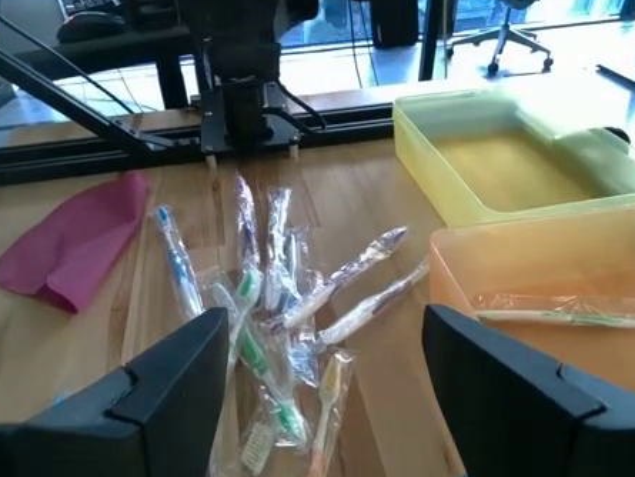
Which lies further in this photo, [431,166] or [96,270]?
[431,166]

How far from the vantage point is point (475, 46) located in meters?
3.495

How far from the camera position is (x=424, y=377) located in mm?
336

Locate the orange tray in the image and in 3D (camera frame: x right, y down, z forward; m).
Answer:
[602,363], at (0.205, 0.090, 0.343)

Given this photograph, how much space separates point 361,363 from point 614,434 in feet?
0.981

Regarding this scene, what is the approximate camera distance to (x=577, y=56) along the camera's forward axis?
3.302 m

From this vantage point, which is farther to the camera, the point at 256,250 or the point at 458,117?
the point at 458,117

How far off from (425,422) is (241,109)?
418mm

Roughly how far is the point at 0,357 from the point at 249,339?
0.660 ft

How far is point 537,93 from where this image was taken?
0.623m

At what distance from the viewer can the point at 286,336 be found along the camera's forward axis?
1.105 ft

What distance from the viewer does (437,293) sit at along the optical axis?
361 mm

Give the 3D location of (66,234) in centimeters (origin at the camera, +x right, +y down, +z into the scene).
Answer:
(-26.2, -0.4, 46.6)

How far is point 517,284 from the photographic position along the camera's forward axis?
40.7cm

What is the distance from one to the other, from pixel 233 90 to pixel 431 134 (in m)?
0.263

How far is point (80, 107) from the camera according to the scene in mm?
519

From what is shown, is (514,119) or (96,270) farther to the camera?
(514,119)

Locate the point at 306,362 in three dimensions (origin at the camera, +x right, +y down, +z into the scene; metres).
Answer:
(-0.008, 0.085, 0.319)
